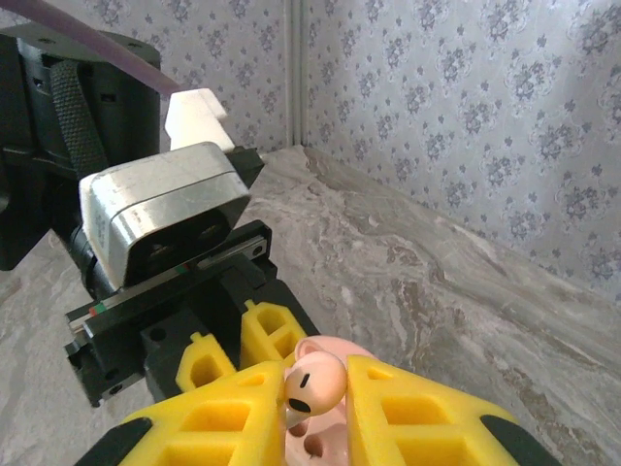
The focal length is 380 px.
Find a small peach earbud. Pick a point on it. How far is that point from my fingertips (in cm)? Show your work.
Where the fingertips would meet: pixel (316, 377), depth ≈ 9.3 cm
Small peach earbud: pixel (315, 382), depth ≈ 8.8 cm
Forward = object depth - fingertip depth = 8.8 - 9.3 = -0.5 cm
Right of the fingertips ≈ 0.0 cm
Down from the fingertips ≈ -0.1 cm
Distance = √(forward² + right² + down²) = √((-0.5)² + 0.0² + (-0.1)²) = 0.5 cm
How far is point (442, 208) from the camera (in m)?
0.671
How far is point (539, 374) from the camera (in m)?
0.393
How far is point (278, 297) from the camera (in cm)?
16.7
